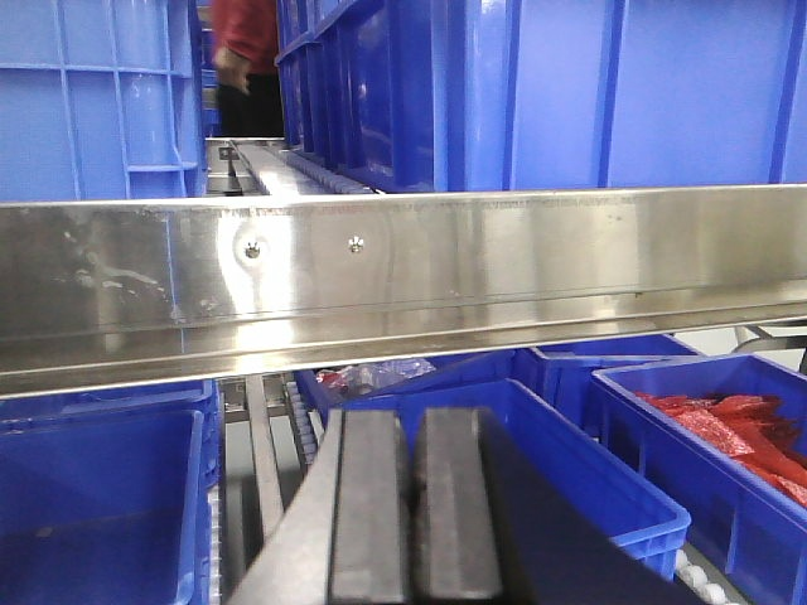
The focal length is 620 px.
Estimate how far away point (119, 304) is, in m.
0.318
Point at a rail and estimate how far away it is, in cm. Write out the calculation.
Pixel: (505, 265)
Endpoints: (400, 196), (405, 354)
Size in the image = sqrt((405 - 400)^2 + (354 - 196)^2) = 158 px
Physical size: about 9.6 cm
Depth = focal length * physical size / size in the image = 620 * 9.6 / 158 = 37.7 cm
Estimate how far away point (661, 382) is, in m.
0.973
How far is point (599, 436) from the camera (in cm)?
96.4
